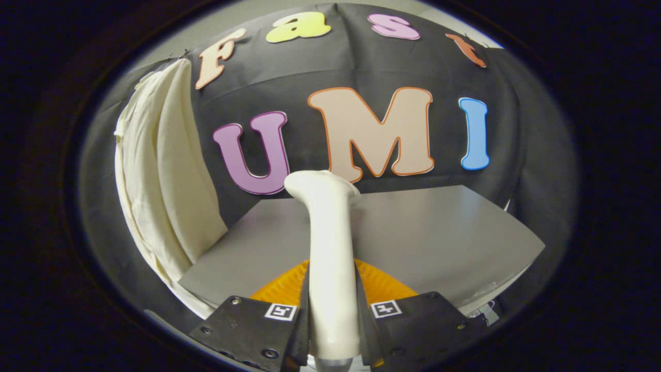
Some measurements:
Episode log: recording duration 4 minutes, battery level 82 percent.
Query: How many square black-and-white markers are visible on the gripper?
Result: Two
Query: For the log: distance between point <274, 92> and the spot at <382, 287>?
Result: 535 millimeters
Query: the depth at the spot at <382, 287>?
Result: 93 millimeters
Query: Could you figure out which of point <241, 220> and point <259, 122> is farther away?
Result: point <259, 122>
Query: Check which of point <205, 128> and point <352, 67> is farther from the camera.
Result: point <205, 128>
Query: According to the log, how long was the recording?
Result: The recording lasted 4 minutes.
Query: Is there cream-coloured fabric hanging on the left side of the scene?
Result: Yes, cream-coloured fabric hangs on the left side.
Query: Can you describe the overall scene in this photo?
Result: A fisheye view shows a black gripper with orange-yellow fingers around a pale, cream-coloured object with a flared head. Behind it are a flat grey surface and a dark cloth backdrop decorated with colourful letters. Cream fabric hangs on the left.
